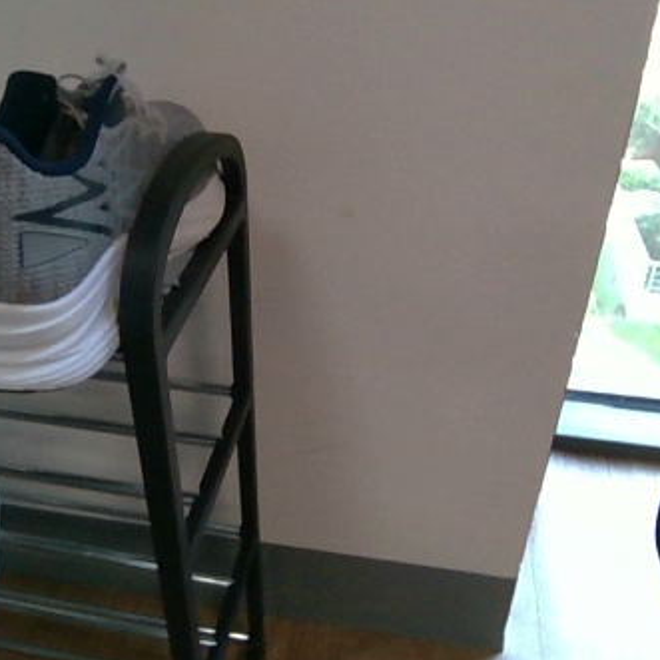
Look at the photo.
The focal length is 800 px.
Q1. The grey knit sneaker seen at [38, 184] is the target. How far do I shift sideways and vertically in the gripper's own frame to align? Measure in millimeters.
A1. Left by 101 millimeters, then down by 44 millimeters

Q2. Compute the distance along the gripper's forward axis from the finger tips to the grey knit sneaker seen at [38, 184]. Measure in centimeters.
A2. 23.5 centimeters

